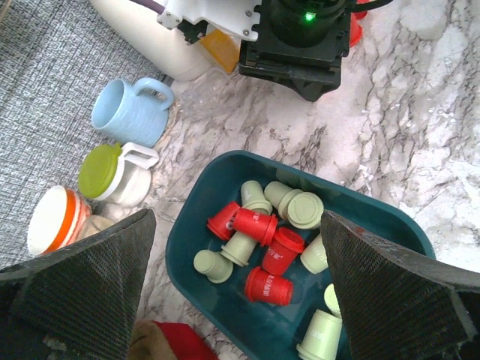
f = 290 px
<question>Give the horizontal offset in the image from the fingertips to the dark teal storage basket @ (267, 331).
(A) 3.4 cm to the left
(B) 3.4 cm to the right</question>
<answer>B</answer>
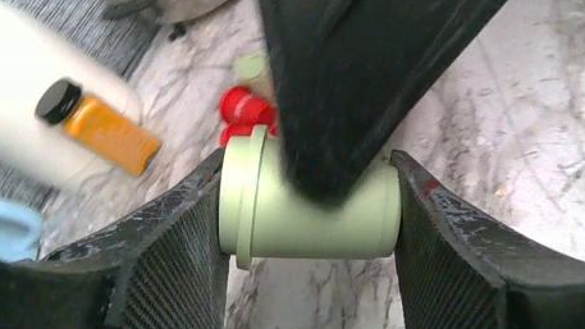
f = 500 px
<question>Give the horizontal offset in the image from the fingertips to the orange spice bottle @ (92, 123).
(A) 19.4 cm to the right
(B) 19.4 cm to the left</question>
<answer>B</answer>
